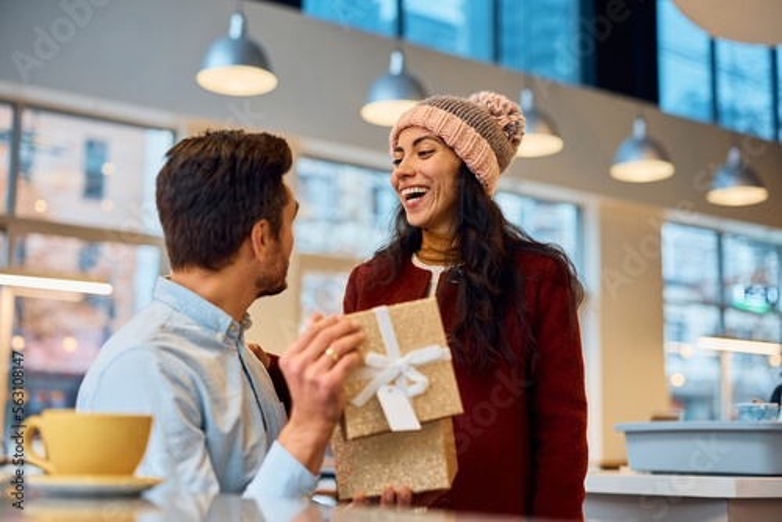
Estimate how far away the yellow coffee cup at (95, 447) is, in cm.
90.8
